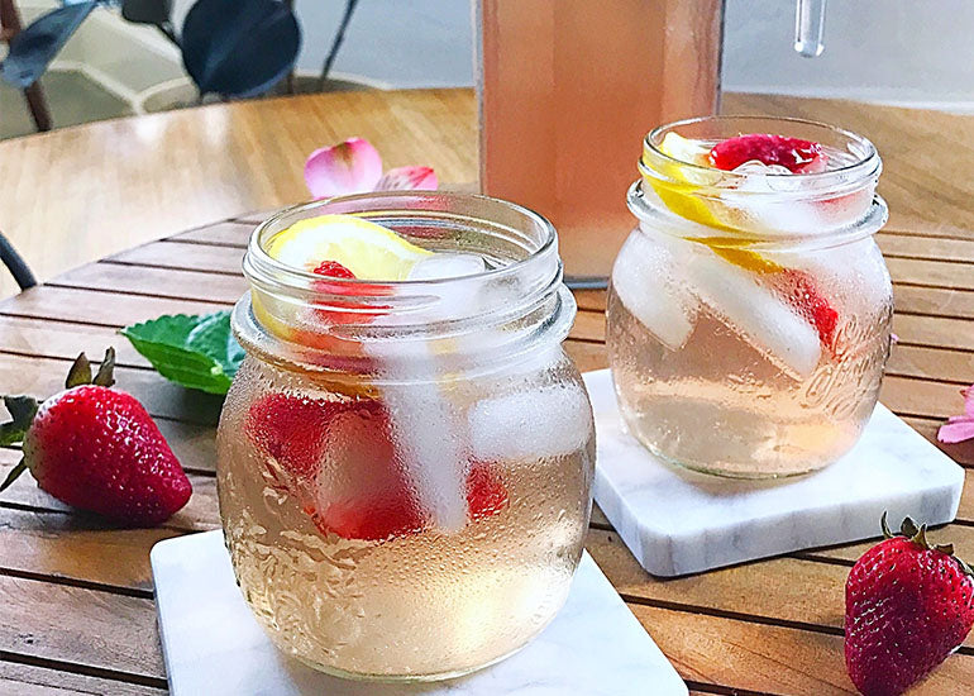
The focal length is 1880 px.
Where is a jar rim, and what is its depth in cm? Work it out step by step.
Pixel: (413, 301)
Opposite edges: (246, 296), (562, 268)
Size in the image = √((562 - 246)² + (296 - 268)²) = 317 px
True size ≈ 7.1 cm
Depth = focal length · true size / size in the image = 1880 · 7.1 / 317 = 42.1 cm
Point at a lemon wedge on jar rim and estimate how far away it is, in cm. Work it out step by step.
Pixel: (347, 247)
Opposite edges: (271, 238), (431, 254)
Size in the image = √((431 - 271)² + (254 - 238)²) = 161 px
True size ≈ 3.8 cm
Depth = focal length · true size / size in the image = 1880 · 3.8 / 161 = 44.4 cm
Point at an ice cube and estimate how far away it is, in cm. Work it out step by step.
Pixel: (430, 448)
Opposite edges: (400, 376), (456, 530)
Size in the image = √((456 - 400)² + (530 - 376)²) = 164 px
True size ≈ 3.6 cm
Depth = focal length · true size / size in the image = 1880 · 3.6 / 164 = 41.3 cm
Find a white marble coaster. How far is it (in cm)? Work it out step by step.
Pixel: (763, 510)
Opposite edges: (596, 499), (960, 487)
Size in the image = √((960 - 596)² + (499 - 487)²) = 364 px
True size ≈ 10.0 cm
Depth = focal length · true size / size in the image = 1880 · 10.0 / 364 = 51.6 cm
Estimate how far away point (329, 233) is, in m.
0.440
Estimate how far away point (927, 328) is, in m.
0.657
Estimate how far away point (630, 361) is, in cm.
53.5
